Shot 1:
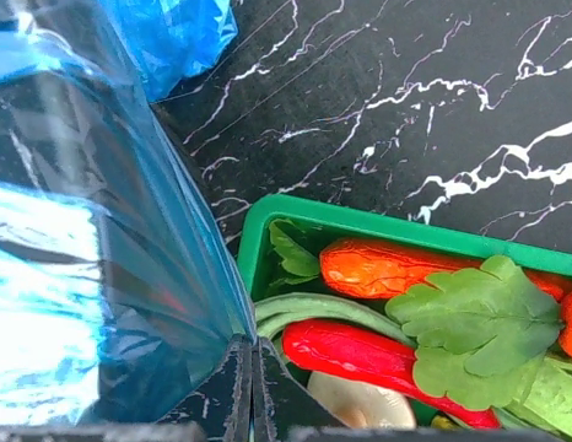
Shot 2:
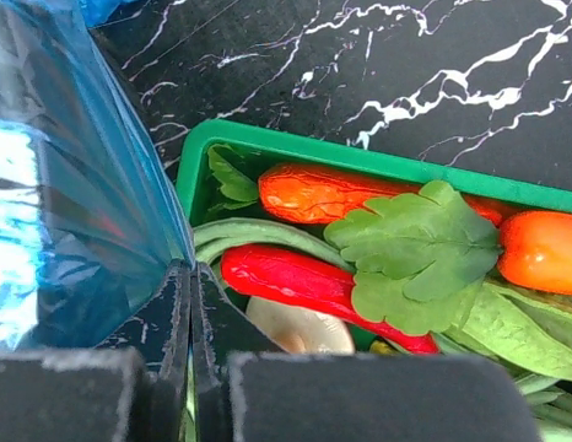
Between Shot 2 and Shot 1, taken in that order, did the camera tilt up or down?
Up.

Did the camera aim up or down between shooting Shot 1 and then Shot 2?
Down.

